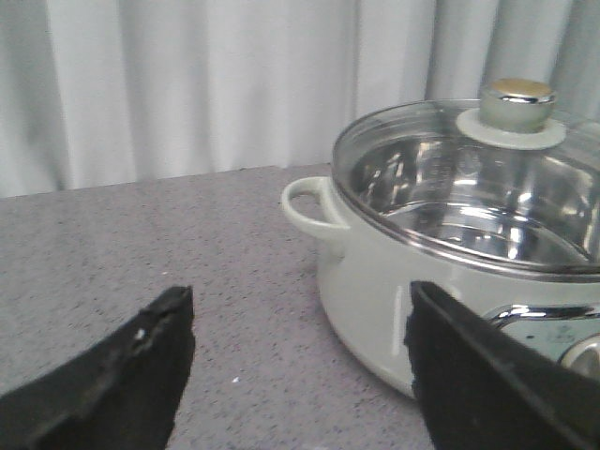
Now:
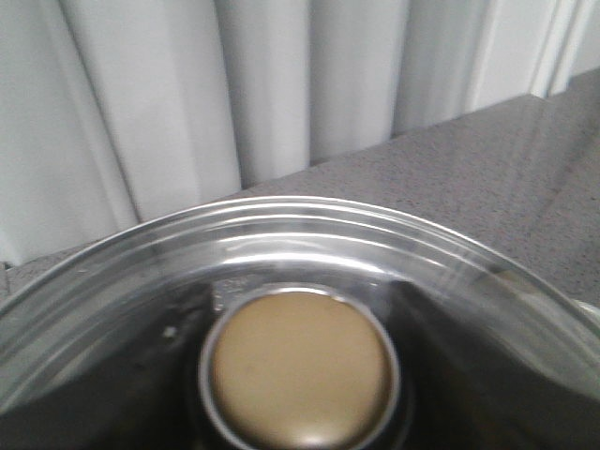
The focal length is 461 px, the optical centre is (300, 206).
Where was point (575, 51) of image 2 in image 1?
out of view
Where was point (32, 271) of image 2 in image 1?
[300, 177]
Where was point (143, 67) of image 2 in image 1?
[383, 66]
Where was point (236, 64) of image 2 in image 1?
[431, 72]
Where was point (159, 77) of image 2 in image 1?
[390, 72]
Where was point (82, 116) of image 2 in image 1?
[345, 90]
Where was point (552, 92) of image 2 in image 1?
out of view
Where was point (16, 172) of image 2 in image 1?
[306, 118]
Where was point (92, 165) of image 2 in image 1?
[342, 121]
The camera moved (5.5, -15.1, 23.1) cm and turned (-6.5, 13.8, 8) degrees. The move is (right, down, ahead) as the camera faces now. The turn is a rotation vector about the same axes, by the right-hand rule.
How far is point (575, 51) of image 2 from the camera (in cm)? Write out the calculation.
Match in image 1: out of view, so can't triangulate
Estimated depth ≈ 61.1 cm
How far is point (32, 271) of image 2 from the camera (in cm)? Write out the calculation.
Match in image 1: (300, 177)
Lens distortion: small
Corrected for the turn = (300, 177) rotated by (6.5, -13.8, -8) degrees = (178, 130)
Disparity in x = 178 − 32 = 146 px
Pixels from centre = 178 − 300 = -122 px
Depth = (focal length × move right − pixels from centre × move ahead) ÷ disparity = (461 × 5.5 − (-122) × 23.1) ÷ 146 = (2535.5 − (-2818.2)) ÷ 146 = 5353.7 ÷ 146 = 36.7 cm
